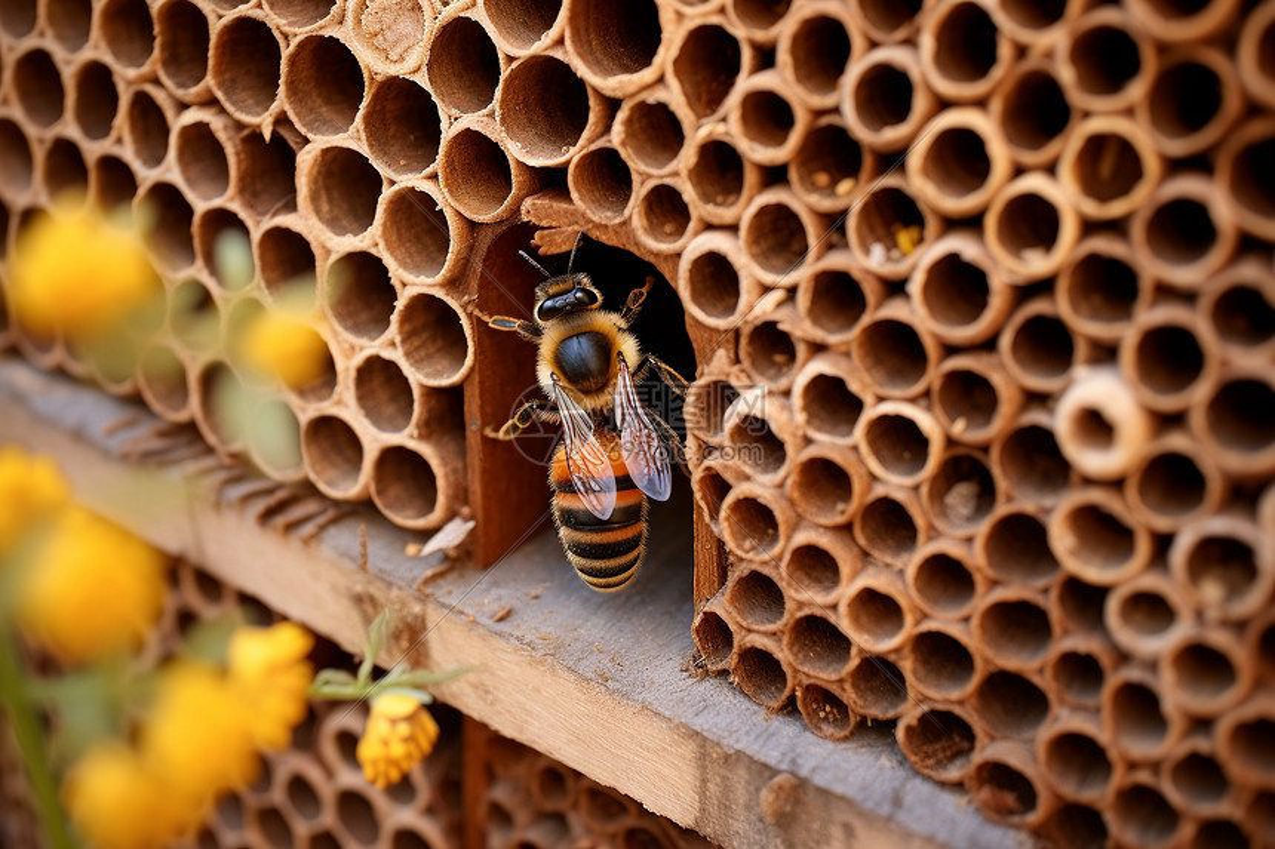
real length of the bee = 0.019 m
